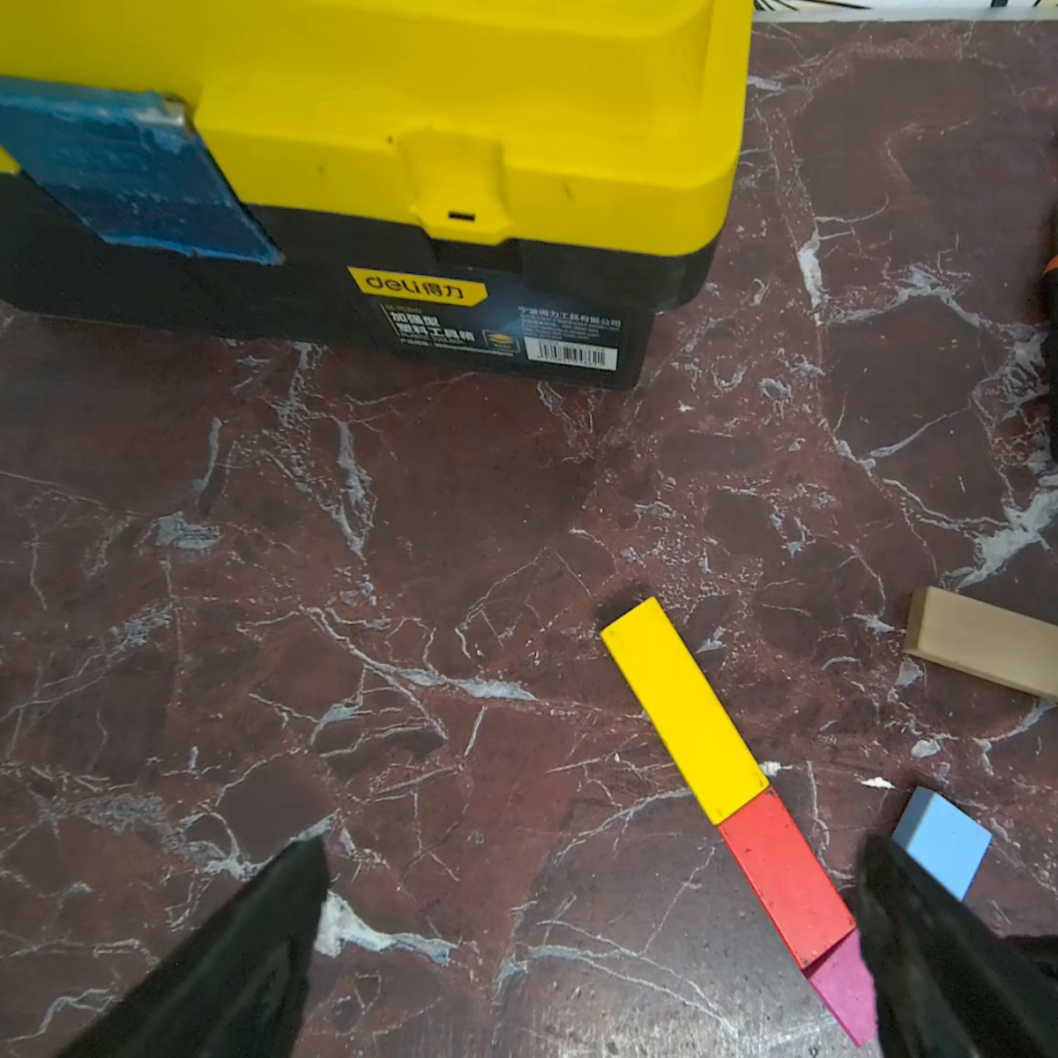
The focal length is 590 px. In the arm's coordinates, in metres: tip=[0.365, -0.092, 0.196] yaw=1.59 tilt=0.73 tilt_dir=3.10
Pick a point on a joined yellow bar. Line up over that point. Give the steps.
Joined yellow bar: pixel (674, 692)
Where the gripper would land: (569, 755)
Error right in the image ~ 0.046 m
Error up in the image ~ 0.025 m
Image right, in the arm's axes = (cos(yaw), sin(yaw)) = (cos(1.59), sin(1.59)) = (-0.019, 1.000)
Image up, in the arm's axes = (-sin(yaw), cos(yaw)) = (-1.000, -0.019)
Move = error right * image right + error up * image up = 0.046 * (-0.019, 1.000) + 0.025 * (-1.000, -0.019) = (-0.026, 0.046) m
New position = tip + move = (0.365, -0.092) + (-0.026, 0.046) = (0.339, -0.046) m
Length of the move = sqrt((-0.026)**2 + 0.046**2) = 0.053 m
Already lined up (within 0.02 m)? 0.053 >= 0.02, so no
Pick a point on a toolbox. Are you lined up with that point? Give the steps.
Toolbox: pixel (421, 178)
Where the gripper would land: (569, 755)
Error right in the image ~ -0.044 m
Error up in the image ~ 0.157 m
Image right, in the arm's axes = (cos(yaw), sin(yaw)) = (cos(1.59), sin(1.59)) = (-0.019, 1.000)
Image up, in the arm's axes = (-sin(yaw), cos(yaw)) = (-1.000, -0.019)
Move = error right * image right + error up * image up = -0.044 * (-0.019, 1.000) + 0.157 * (-1.000, -0.019) = (-0.156, -0.047) m
New position = tip + move = (0.365, -0.092) + (-0.156, -0.047) = (0.209, -0.139) m
Length of the move = sqrt((-0.156)**2 + (-0.047)**2) = 0.163 m
Lined up (within 0.02 m)? 0.163 >= 0.02, so no
